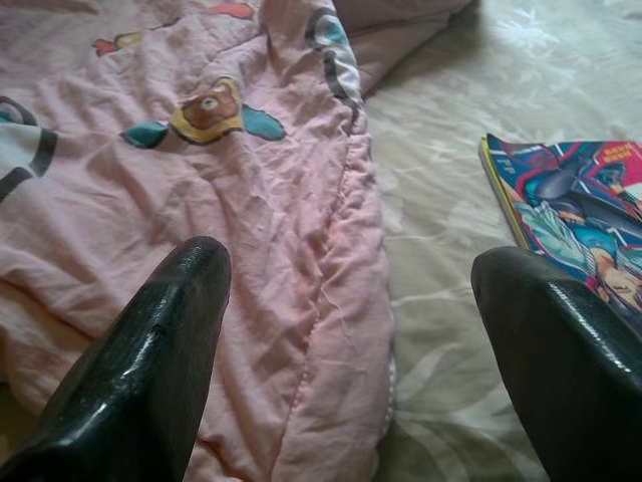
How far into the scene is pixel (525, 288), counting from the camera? 76 millimeters
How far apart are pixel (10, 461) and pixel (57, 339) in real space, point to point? 177 millimeters
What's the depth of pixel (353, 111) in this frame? 321 millimeters
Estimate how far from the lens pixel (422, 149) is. 370 millimeters
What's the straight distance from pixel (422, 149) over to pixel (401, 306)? 177 millimeters
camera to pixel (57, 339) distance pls 196 millimeters
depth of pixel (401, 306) 255 millimeters
